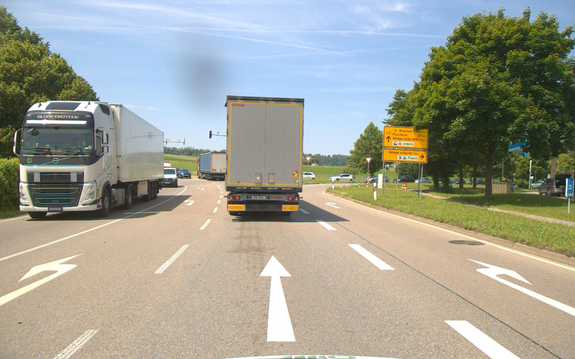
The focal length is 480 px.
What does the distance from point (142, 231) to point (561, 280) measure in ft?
32.0

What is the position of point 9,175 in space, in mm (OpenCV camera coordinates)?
(-10804, -33, 18494)

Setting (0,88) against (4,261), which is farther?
(0,88)

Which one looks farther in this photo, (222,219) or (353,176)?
(353,176)

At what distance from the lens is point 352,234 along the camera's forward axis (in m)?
13.1

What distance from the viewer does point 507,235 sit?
38.1ft

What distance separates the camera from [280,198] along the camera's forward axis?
15.9m

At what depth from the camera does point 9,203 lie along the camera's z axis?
1860 centimetres

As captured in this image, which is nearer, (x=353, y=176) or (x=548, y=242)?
(x=548, y=242)

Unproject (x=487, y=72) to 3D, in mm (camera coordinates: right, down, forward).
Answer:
(11446, -5840, 28393)

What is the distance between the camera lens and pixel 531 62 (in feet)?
89.9

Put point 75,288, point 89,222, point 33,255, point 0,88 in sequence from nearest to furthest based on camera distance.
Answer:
point 75,288
point 33,255
point 89,222
point 0,88

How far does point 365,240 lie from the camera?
11.7 metres

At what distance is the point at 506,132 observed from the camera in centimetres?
2643

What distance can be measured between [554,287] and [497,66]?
2423 centimetres

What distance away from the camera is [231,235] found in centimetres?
1216

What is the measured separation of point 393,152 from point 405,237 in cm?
1731

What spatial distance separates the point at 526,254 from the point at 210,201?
19351 millimetres

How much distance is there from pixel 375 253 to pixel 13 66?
31.6 m

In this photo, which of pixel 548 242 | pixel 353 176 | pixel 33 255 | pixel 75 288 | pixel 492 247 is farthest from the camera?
pixel 353 176

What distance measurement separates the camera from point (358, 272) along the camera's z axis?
25.6 ft

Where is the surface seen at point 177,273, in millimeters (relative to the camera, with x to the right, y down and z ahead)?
(-1773, 1430, 7477)

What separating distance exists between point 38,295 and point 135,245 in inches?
171
